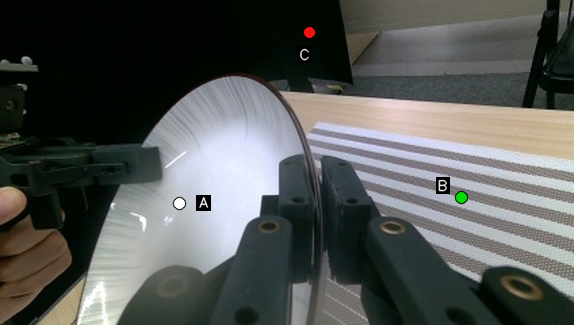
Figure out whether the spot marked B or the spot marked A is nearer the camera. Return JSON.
{"value": "spot marked A"}

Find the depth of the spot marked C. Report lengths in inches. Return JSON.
{"value_in": 54.2}

